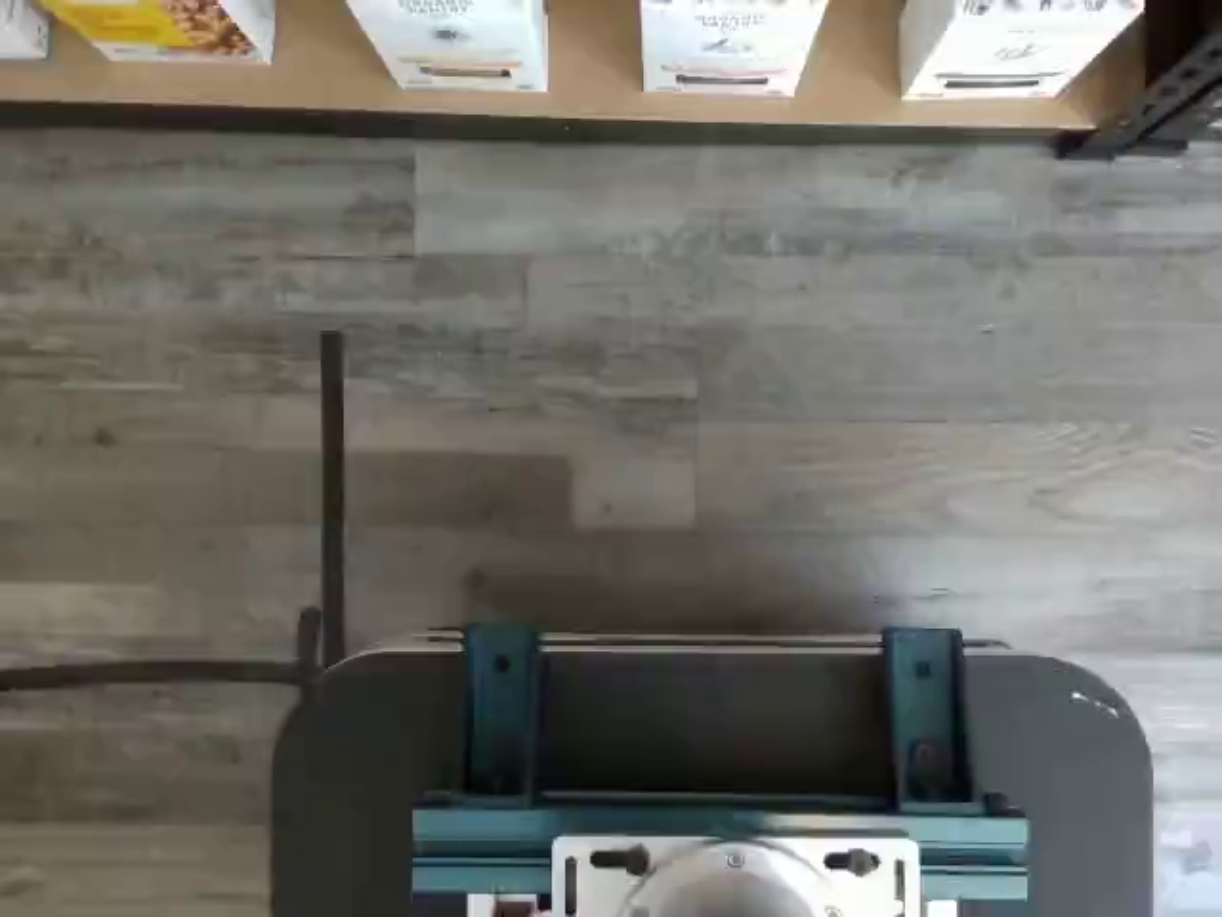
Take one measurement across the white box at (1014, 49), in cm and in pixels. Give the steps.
Real span ≈ 14.5 cm
Edge pixels: (900, 49), (1100, 49)
Apparent span = 1100 - 900 = 200 px
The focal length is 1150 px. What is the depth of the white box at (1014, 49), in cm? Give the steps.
Depth = focal length · real span / apparent span = 1150 · 14.5 / 200 = 83.4 cm
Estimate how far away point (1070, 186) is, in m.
0.98
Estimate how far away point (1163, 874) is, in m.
0.97
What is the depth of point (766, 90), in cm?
90.1
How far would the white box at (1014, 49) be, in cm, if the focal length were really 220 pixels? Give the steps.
Depth = focal length · real span / apparent span = 220 · 14.5 / 200 = 15.9 cm
